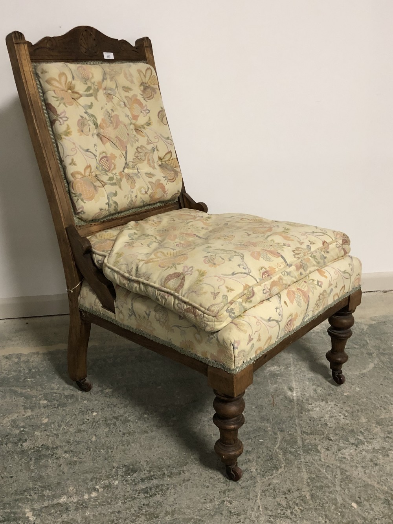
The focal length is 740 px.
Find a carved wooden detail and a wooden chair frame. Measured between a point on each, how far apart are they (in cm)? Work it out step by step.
Carved wooden detail: at (83, 47), depth ~ 181.3 cm
Wooden chair frame: at (81, 245), depth ~ 169.1 cm
Difference in the image plane ~ 48.7 cm
Depth difference = 181.3 - 169.1 = 12.2 cm
Straight-line distance = sqrt(difference in the image plane**2 + depth difference**2) = sqrt(48.7**2 + 12.2**2) = 50.2 cm
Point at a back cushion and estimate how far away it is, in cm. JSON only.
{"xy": [110, 136], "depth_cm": 180.5}
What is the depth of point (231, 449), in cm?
154.8
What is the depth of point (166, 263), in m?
1.552
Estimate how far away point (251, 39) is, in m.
2.093
